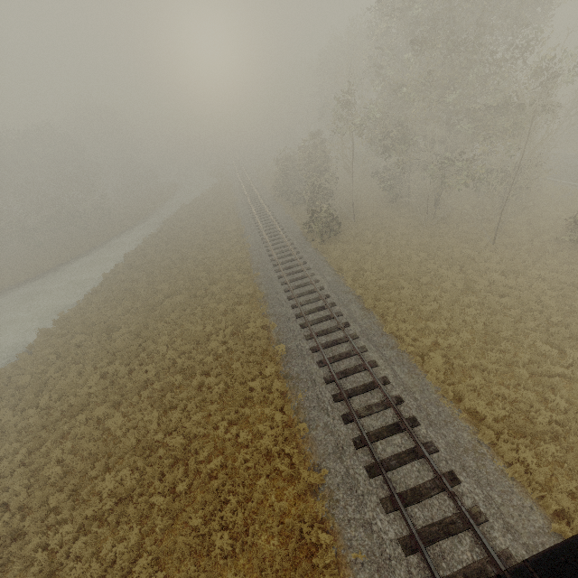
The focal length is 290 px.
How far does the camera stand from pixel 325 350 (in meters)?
14.3

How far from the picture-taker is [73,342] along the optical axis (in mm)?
19891

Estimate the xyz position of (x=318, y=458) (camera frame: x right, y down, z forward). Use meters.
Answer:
(1.05, 6.07, 10.37)

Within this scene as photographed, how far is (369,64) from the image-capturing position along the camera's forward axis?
21484mm

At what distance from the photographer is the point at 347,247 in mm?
23766

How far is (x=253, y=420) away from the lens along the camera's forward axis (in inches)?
494

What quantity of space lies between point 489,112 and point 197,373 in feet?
76.4

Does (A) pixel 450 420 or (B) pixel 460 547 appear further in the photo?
(A) pixel 450 420

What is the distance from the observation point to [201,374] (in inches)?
611

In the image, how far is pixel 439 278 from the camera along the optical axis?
720 inches

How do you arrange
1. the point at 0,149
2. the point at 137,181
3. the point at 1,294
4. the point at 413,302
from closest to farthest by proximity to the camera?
1. the point at 413,302
2. the point at 1,294
3. the point at 0,149
4. the point at 137,181

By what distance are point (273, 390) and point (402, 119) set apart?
20.8 m

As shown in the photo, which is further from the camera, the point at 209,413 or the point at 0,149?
the point at 0,149

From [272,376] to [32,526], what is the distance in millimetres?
10087

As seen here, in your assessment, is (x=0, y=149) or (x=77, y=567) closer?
(x=77, y=567)

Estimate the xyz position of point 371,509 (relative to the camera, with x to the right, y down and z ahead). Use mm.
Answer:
(2486, 6644, 8695)

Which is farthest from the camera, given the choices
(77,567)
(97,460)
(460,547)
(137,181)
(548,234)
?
(137,181)

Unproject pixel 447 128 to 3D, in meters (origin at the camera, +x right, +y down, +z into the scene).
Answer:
(12.56, -12.71, 22.91)

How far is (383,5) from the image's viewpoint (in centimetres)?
1661
